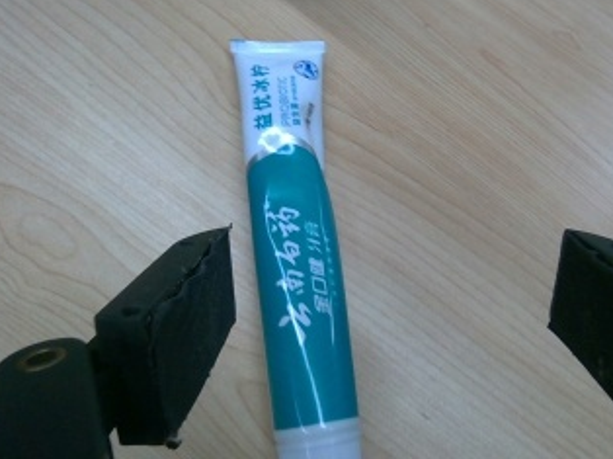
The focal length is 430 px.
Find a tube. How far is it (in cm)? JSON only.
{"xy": [278, 65], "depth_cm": 19.8}
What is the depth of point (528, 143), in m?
0.24
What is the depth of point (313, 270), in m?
0.16
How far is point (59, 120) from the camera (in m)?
0.18
